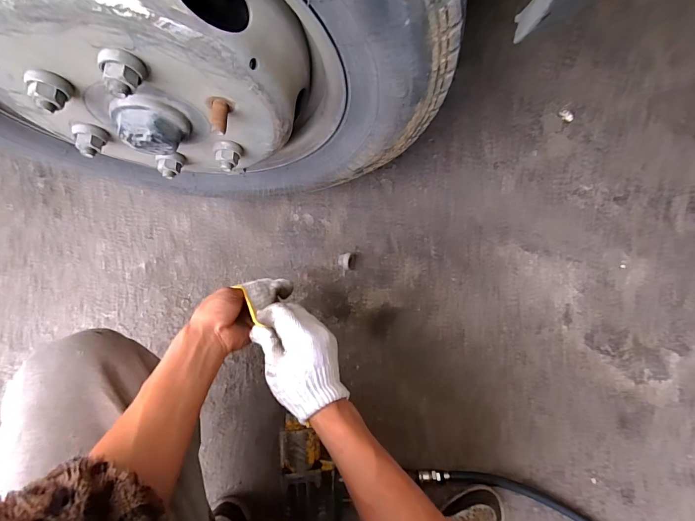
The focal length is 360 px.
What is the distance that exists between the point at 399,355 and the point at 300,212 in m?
0.33

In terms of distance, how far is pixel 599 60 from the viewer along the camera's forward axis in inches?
31.22

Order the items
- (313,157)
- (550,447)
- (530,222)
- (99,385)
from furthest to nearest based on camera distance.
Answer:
1. (530,222)
2. (550,447)
3. (313,157)
4. (99,385)

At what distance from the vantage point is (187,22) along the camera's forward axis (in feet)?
0.84

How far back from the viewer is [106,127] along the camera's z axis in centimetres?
38.1

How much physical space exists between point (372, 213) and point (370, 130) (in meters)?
0.31

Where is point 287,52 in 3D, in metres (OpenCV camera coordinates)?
(-0.053, -0.184, 0.320)

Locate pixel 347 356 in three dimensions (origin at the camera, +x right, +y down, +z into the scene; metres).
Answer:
(0.001, 0.175, 0.658)

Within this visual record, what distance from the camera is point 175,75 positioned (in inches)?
11.87

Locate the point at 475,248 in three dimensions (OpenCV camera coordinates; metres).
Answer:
(0.250, -0.024, 0.710)

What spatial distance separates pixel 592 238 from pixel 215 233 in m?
0.74

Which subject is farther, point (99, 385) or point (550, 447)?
point (550, 447)

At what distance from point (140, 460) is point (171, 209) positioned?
51.9 centimetres

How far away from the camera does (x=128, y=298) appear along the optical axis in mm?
674

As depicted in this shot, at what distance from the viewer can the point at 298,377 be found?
37.7 cm

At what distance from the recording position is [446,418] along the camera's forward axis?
0.65 meters

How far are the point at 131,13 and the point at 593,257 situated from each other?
80.1 centimetres

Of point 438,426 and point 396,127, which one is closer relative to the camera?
point 396,127

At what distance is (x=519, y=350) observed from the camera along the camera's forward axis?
67.6 cm

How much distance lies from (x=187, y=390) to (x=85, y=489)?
0.12m

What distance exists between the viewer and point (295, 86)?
35.6cm

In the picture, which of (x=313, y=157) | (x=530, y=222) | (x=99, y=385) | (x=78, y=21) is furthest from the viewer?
(x=530, y=222)

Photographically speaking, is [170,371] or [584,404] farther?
[584,404]
